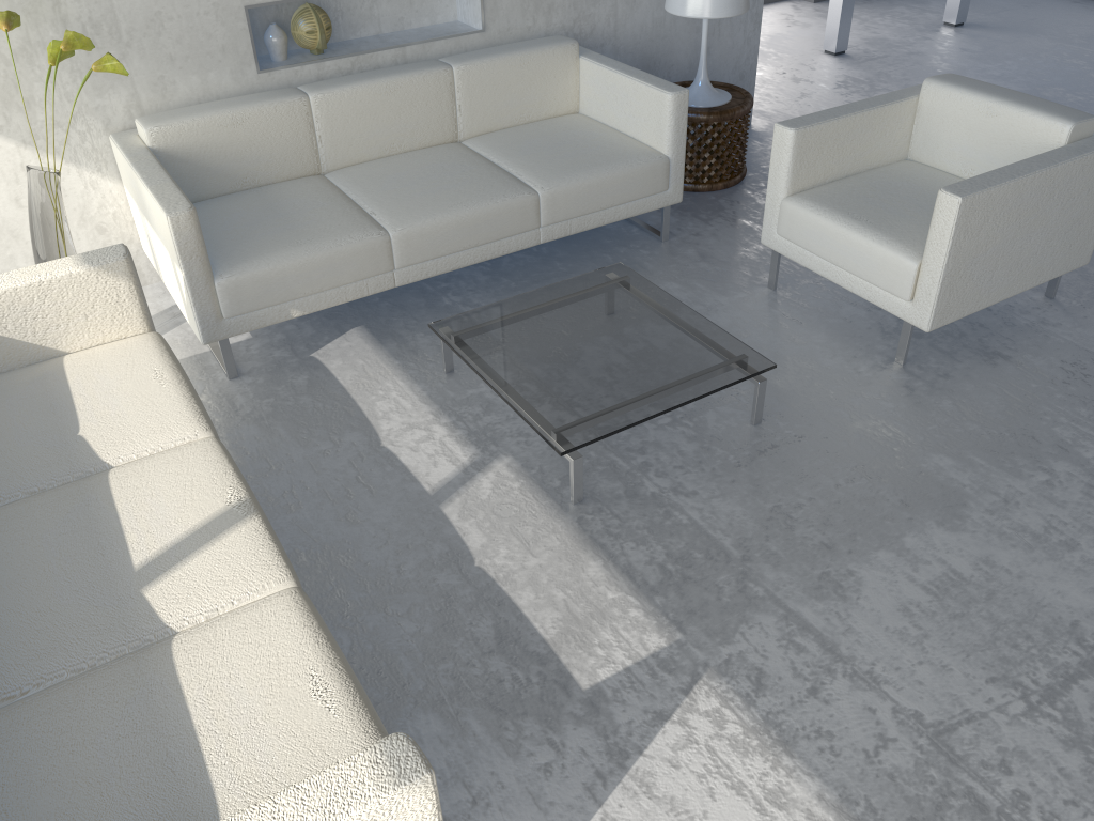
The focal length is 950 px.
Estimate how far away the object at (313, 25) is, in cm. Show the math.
Opposite edges: (310, 3), (310, 53)
Physical size ≈ 18.4 cm
Size in the image = 53 - 3 = 50 px
Depth = focal length · physical size / size in the image = 950 · 18.4 / 50 = 349.6 cm
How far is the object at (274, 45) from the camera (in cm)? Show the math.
Opposite edges: (270, 24), (283, 61)
Physical size ≈ 14.6 cm
Size in the image = √((283 - 270)² + (61 - 24)²) = 39 px
Depth = focal length · physical size / size in the image = 950 · 14.6 / 39 = 355.6 cm
